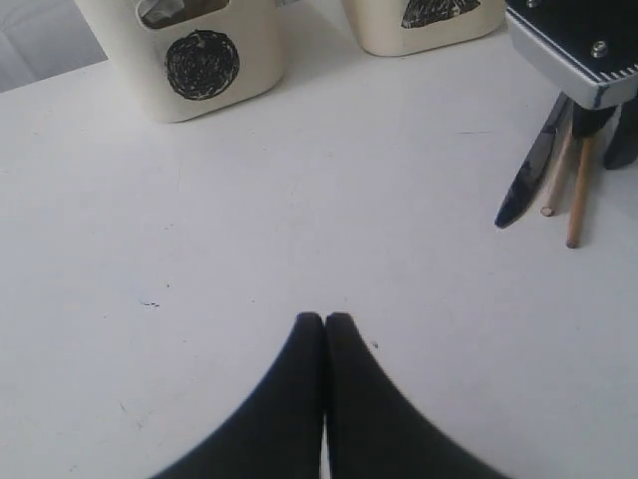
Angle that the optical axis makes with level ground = 45°
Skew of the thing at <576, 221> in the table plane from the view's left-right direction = 65°
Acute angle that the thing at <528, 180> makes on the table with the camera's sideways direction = 57°
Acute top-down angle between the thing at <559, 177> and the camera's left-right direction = 62°
